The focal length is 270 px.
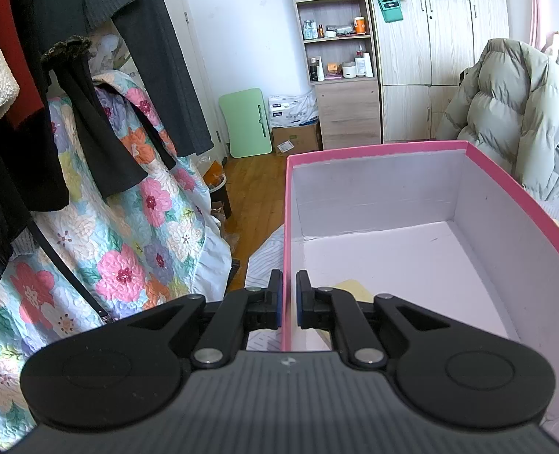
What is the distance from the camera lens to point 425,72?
1.455 metres

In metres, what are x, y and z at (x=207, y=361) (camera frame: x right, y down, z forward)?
(-0.017, 0.032, 0.058)

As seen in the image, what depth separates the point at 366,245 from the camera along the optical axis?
30.2 cm

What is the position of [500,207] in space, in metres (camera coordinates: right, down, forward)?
(0.209, -0.016, 0.195)

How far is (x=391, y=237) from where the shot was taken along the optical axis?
302 mm

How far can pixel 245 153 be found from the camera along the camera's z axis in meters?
2.403

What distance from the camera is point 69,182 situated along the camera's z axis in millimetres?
459

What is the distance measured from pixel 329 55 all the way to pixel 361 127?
1.967 feet

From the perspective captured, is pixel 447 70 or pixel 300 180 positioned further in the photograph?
pixel 447 70

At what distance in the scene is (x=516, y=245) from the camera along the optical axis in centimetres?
17.5

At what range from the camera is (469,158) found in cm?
23.7

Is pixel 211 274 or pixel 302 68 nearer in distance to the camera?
pixel 211 274

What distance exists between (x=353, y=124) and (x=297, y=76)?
60.6 cm

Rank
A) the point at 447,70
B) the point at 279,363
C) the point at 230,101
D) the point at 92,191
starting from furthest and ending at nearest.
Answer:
the point at 230,101 > the point at 447,70 > the point at 92,191 > the point at 279,363

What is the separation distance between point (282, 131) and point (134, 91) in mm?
1504

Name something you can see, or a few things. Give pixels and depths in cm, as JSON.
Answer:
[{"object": "pink box", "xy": [503, 177], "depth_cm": 18.5}]

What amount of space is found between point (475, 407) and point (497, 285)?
251 mm

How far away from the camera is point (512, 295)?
0.181 m
